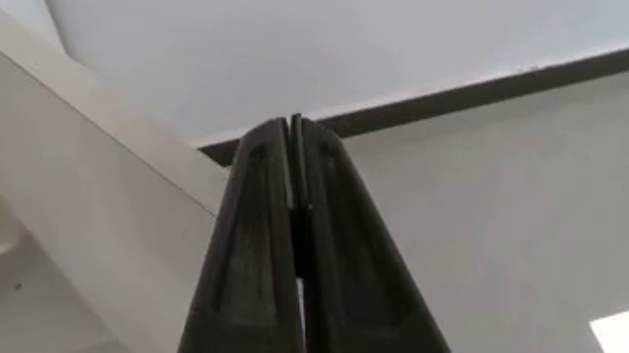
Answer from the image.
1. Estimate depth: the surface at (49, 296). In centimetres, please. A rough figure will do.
87 centimetres.
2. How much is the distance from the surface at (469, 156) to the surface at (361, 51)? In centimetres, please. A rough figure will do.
33 centimetres.
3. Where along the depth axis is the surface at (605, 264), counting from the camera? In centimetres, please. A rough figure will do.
110 centimetres.
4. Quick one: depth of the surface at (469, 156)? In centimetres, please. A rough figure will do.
119 centimetres.
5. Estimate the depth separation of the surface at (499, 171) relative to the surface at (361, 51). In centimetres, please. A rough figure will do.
18 centimetres.
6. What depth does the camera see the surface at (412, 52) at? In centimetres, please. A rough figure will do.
104 centimetres.
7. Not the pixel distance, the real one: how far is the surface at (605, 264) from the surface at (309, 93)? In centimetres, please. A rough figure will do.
59 centimetres.
